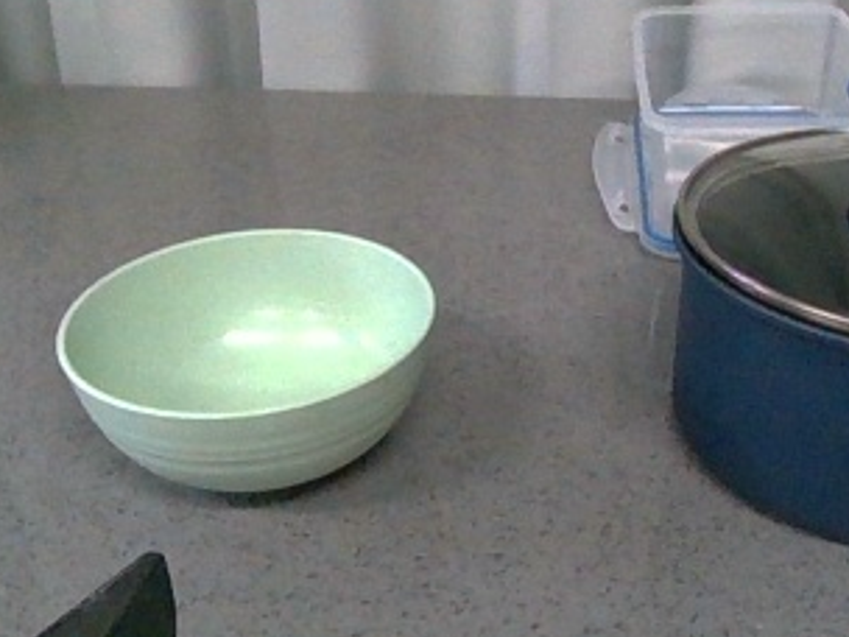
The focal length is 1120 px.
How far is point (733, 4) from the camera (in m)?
0.73
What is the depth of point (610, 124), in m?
0.73
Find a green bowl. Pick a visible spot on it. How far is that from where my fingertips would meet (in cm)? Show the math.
Where the fingertips would meet: at (605, 584), depth ≈ 10.0 cm
Green bowl: at (241, 361), depth ≈ 46.0 cm
Forward = object depth − fingertip depth = 46.0 − 10.0 = 36.0 cm
Right of the fingertips ≈ -12.2 cm
Down from the fingertips ≈ -1.1 cm
Straight-line distance = √(forward² + right² + down²) = √(36.0² + (-12.2)² + (-1.1)²) = 38.0 cm
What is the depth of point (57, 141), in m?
0.71
